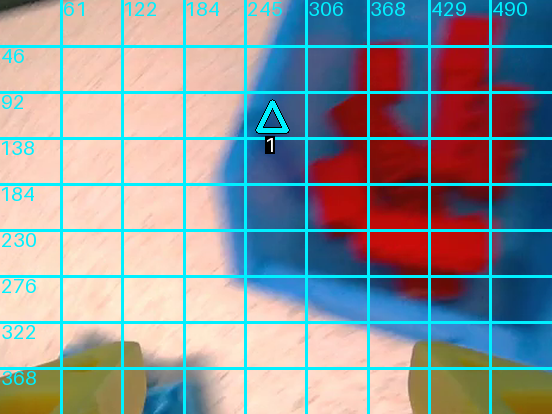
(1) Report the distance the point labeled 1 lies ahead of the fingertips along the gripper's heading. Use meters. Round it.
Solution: 0.15 m
